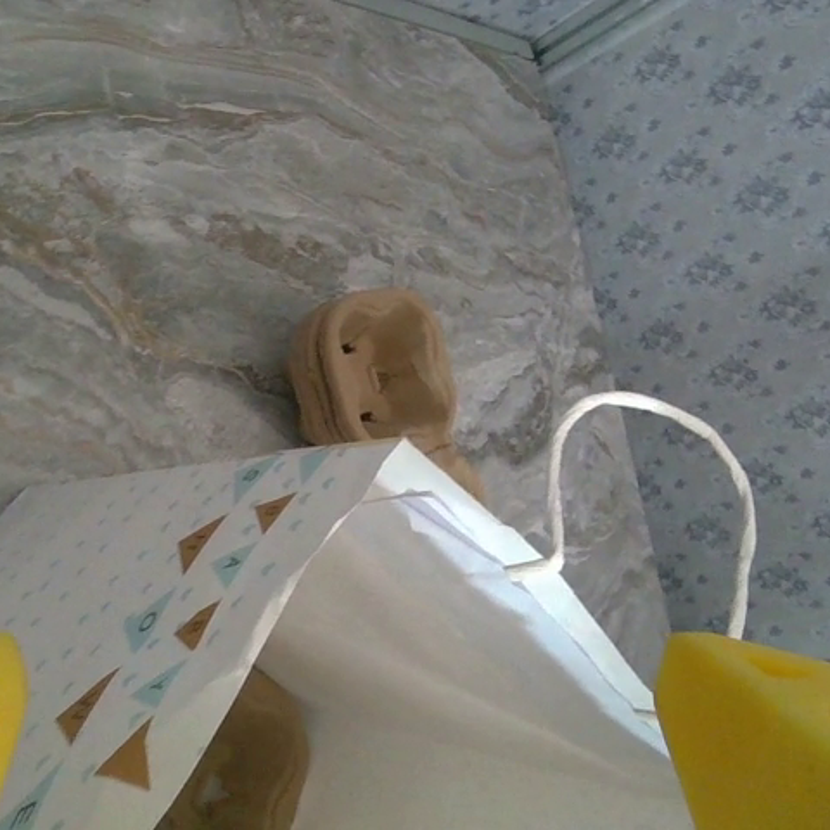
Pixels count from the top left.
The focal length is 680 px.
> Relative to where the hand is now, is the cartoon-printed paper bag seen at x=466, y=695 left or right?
Right.
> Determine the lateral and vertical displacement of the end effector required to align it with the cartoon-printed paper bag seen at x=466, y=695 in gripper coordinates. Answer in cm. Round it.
5 centimeters right, then 14 centimeters down.
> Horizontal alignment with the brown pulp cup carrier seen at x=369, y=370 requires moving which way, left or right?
Right.
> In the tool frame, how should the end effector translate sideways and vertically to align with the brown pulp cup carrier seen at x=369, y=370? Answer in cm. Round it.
2 centimeters right, then 10 centimeters down.
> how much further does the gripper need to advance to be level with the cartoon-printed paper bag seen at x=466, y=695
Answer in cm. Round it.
13 centimeters.
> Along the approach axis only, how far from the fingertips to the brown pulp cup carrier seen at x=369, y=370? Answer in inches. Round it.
14 inches.
